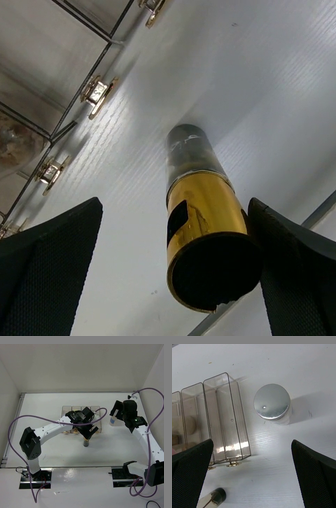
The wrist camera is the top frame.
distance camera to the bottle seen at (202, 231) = 11 centimetres
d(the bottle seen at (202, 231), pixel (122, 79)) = 18 centimetres
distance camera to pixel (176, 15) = 22 centimetres
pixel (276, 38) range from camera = 23 centimetres
